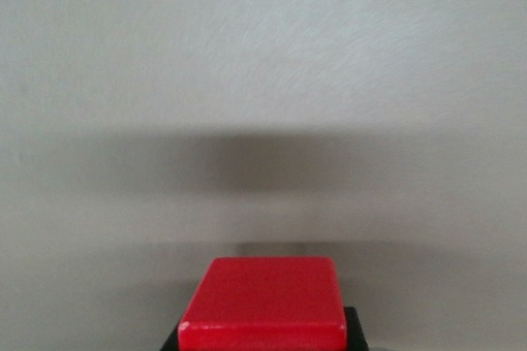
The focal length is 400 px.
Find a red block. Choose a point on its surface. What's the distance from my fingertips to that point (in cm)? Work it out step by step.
Where the fingertips would meet: at (269, 328), depth ≈ 16.4 cm
Red block: at (262, 326), depth ≈ 11.7 cm
Ahead = object depth - fingertip depth = 11.7 - 16.4 = -4.7 cm
Right of the fingertips ≈ 0.1 cm
Down from the fingertips ≈ -1.8 cm
Straight-line distance = √(ahead² + right² + down²) = √((-4.7)² + 0.1² + (-1.8)²) = 5.0 cm
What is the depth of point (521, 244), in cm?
19.2
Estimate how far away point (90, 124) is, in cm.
17.9
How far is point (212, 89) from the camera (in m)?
0.176
